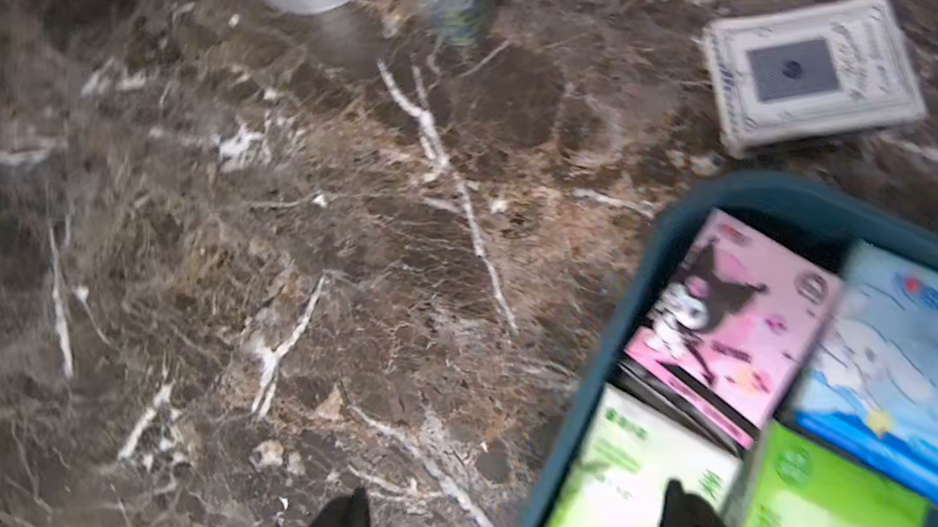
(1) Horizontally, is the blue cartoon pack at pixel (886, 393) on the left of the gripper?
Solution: No.
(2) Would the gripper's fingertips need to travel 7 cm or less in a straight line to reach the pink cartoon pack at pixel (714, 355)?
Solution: No.
